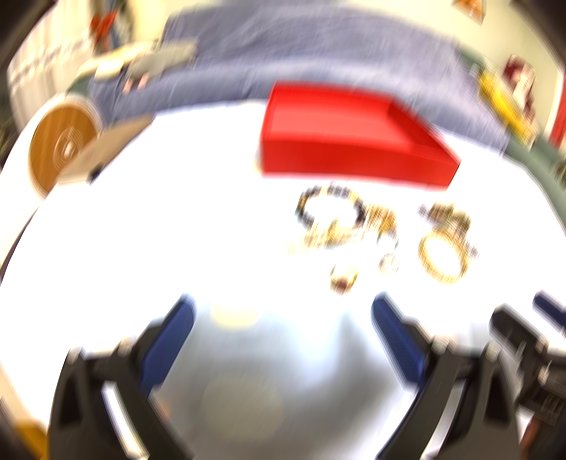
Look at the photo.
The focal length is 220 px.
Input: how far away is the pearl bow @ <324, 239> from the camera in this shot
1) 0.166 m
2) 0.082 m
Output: 1
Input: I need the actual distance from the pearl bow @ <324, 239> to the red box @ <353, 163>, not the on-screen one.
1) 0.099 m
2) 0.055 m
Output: 1
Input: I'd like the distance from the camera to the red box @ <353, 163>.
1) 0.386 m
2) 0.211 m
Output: 2
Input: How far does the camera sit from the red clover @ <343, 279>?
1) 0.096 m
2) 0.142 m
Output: 2
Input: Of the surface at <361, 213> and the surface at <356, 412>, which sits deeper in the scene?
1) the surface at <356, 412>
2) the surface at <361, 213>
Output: 2
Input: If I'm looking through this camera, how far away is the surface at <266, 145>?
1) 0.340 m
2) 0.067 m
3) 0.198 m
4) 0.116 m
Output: 3
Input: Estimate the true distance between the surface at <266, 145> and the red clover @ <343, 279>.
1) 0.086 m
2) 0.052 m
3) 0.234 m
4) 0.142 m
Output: 4
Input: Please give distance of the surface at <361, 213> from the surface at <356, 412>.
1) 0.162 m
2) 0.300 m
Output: 1
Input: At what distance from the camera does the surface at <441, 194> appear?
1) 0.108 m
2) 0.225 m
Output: 2
